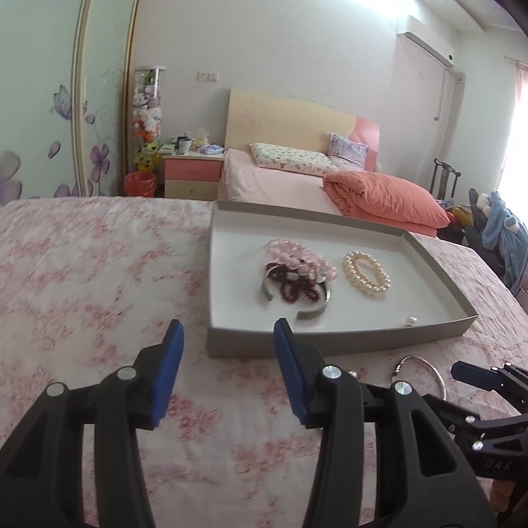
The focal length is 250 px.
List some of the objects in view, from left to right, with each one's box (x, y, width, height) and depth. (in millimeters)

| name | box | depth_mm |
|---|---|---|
| red trash bin | [123, 171, 34, 26] | 1719 |
| pink nightstand | [163, 154, 61, 47] | 1852 |
| pillow | [251, 143, 87, 34] | 1666 |
| silver bangle | [261, 270, 70, 50] | 214 |
| pillow | [327, 171, 122, 58] | 1052 |
| pillow | [328, 134, 41, 36] | 1885 |
| pearl bracelet | [343, 251, 48, 43] | 293 |

